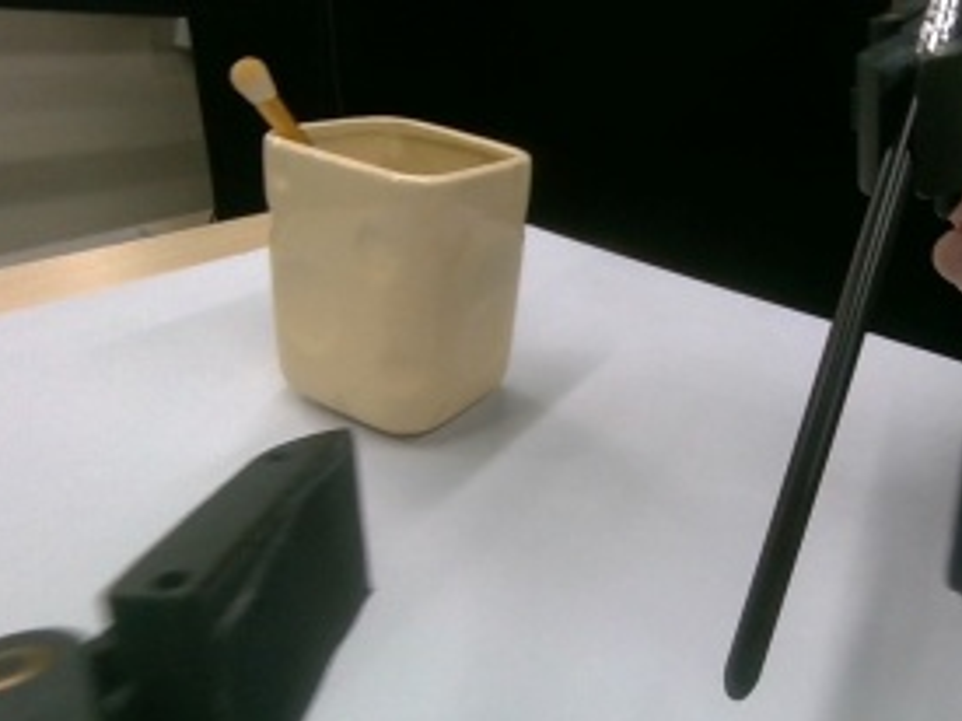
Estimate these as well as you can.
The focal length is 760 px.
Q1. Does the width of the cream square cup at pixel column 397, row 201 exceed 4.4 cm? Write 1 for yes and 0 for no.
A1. 1

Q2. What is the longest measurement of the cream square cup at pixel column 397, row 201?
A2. about 13.8 cm

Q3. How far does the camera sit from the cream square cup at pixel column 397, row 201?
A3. about 25.8 cm

